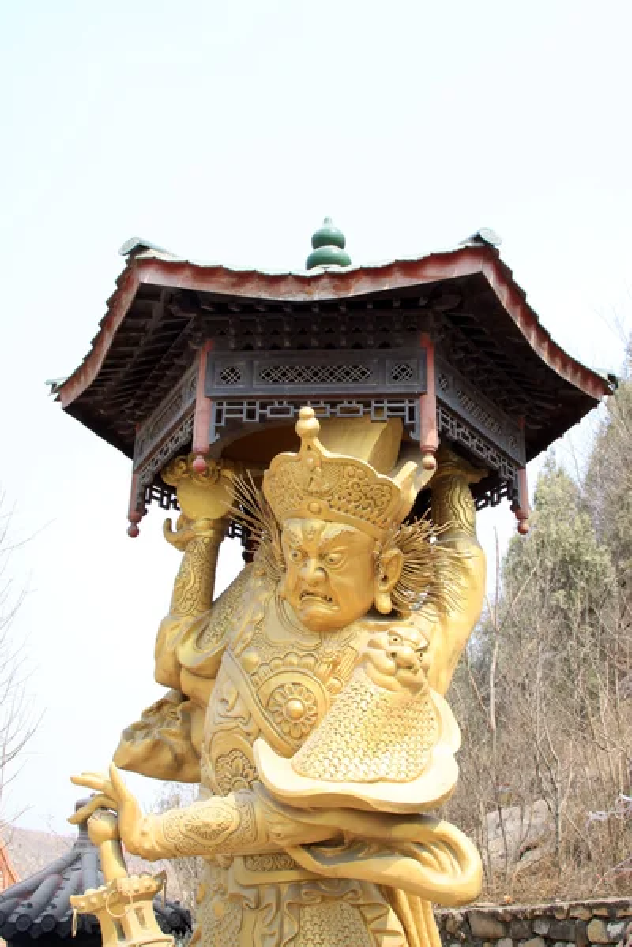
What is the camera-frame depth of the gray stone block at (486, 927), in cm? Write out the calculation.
Edge pixels: (469, 925), (504, 925)
Actual size across the view ≈ 33.2 cm
Size in pixels = 504 - 469 = 35 px
Focal length ≈ 900 px
Distance from the camera = focal length * actual size / size in pixels = 900 * 33.2 / 35 = 853.7 cm
